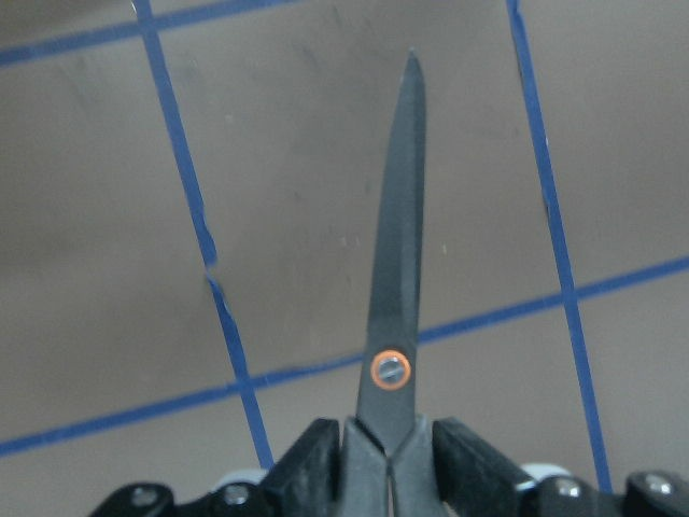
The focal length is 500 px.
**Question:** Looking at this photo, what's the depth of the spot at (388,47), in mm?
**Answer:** It's about 333 mm away.

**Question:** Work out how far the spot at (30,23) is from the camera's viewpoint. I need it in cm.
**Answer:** Around 31.2 cm.

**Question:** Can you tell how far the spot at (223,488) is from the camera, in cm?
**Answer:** Close to 10.4 cm.

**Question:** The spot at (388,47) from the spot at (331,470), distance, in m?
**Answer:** I get 0.285 m.

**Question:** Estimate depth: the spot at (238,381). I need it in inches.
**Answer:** 13.6 in.

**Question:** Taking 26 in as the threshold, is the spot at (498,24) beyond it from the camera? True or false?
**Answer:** false

